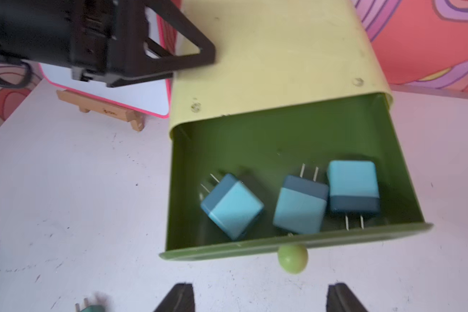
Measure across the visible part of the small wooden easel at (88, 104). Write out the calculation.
True size ≈ 19.8 cm
Opposite edges: (56, 93), (144, 124)
Size in the image = √((144 - 56)² + (124 - 93)²) = 93 px
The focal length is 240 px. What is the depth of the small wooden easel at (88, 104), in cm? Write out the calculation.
Distance = focal length · true size / size in the image = 240 · 19.8 / 93 = 51.1 cm
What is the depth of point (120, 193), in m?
0.430
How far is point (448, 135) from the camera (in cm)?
42.2
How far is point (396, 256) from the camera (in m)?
0.341
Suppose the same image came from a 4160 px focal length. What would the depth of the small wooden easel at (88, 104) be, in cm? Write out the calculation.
Distance = focal length · true size / size in the image = 4160 · 19.8 / 93 = 885.7 cm
